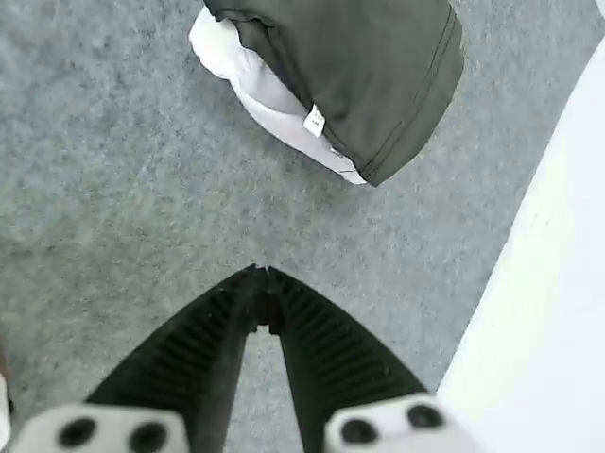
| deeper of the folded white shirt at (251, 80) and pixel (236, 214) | pixel (236, 214) |
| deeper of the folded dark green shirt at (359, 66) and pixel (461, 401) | pixel (461, 401) |
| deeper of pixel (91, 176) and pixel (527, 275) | pixel (527, 275) |
